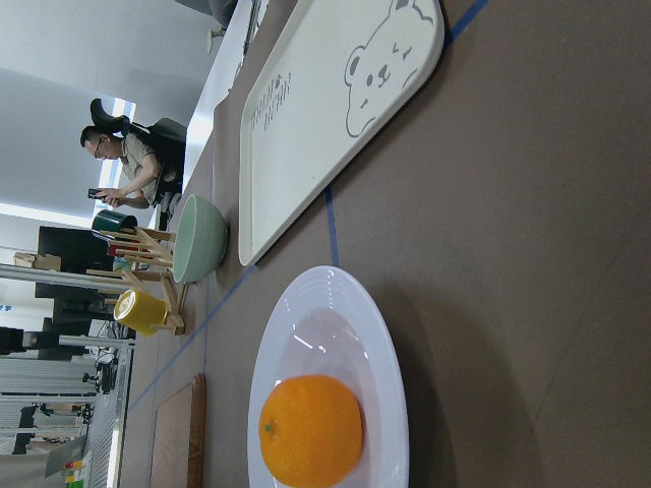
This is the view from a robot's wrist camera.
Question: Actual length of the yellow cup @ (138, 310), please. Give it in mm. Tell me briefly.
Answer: Looks like 91 millimetres.

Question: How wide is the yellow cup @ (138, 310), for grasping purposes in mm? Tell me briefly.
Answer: 65 millimetres or so.

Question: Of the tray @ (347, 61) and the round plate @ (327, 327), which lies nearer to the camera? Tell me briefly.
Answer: Going with the round plate.

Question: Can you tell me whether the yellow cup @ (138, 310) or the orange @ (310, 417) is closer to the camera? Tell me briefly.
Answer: It's the orange.

